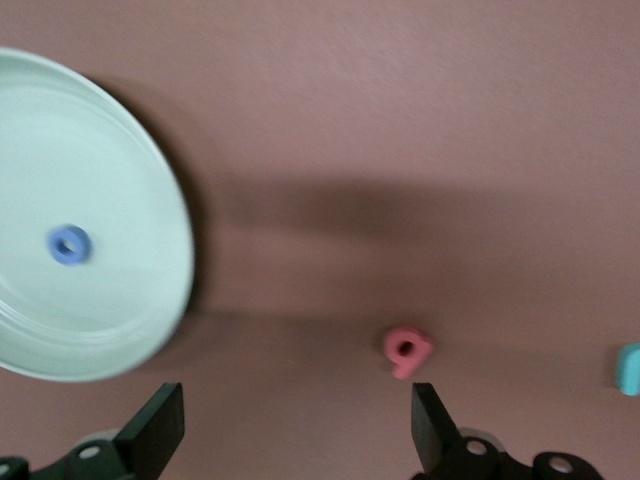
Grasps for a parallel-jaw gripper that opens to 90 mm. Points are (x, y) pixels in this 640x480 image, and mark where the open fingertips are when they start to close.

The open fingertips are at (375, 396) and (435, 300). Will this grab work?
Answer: Yes

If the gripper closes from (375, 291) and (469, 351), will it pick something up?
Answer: No

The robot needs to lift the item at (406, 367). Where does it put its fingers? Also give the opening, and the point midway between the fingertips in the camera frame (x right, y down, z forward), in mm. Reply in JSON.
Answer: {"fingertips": [[371, 327], [429, 367]], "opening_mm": 47, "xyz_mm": [50, 66, 249]}

